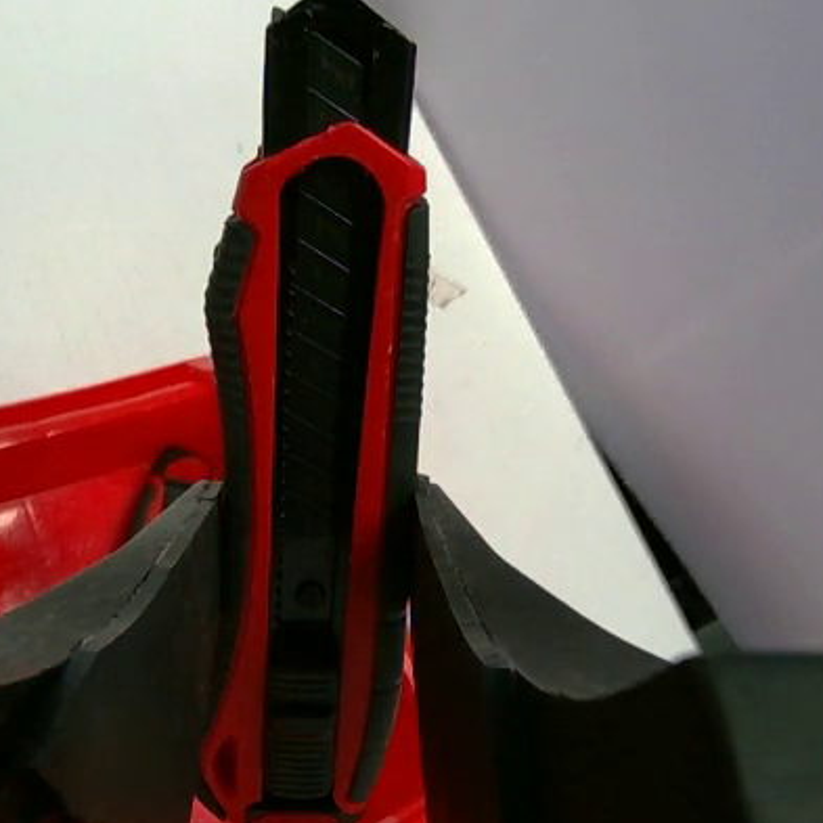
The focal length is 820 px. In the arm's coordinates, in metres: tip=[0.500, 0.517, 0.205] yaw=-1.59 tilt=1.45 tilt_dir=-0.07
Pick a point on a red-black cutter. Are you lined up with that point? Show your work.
Red-black cutter: at (317, 290)
Where the gripper would land, going straight down: (317, 503)
Offset right in the image ~ -0.017 m
Offset up in the image ~ 0.015 m
Image right, in the arm's axes = (cos(yaw), sin(yaw)) = (cos(-1.59), sin(-1.59)) = (-0.019, -1.000)
Image up, in the arm's axes = (-sin(yaw), cos(yaw)) = (1.000, -0.019)
Move = offset right * image right + offset up * image up = -0.017 * (-0.019, -1.000) + 0.015 * (1.000, -0.019) = (0.015, 0.017) m
Target = tip + move = (0.500, 0.517) + (0.015, 0.017) = (0.515, 0.534) m
Distance to move = sqrt(0.015**2 + 0.017**2) = 0.023 m
Lined up (within 0.02 m)? 0.023 >= 0.02, so no
